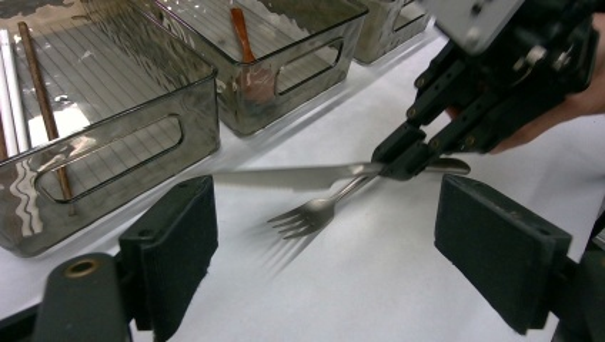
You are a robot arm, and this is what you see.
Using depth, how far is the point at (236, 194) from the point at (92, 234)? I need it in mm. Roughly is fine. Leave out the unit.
98

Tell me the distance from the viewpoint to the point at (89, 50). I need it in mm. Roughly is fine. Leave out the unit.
311

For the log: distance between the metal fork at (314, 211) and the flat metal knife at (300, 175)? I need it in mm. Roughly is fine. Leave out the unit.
31

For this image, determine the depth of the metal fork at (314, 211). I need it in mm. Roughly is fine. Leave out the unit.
237

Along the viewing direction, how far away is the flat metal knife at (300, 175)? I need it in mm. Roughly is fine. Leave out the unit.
247

